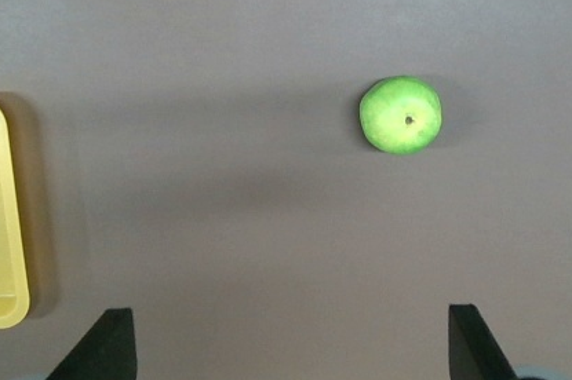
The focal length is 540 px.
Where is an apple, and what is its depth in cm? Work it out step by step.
Position in the image: (401, 119)
Edge pixels: (360, 114), (441, 114)
Span in pixels = 441 - 360 = 81 px
Actual span ≈ 7.6 cm
Depth = focal length × actual span / span in pixels = 540 × 7.6 / 81 = 50.7 cm
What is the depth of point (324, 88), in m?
0.56
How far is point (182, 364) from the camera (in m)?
0.62
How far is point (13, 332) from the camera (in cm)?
62.1
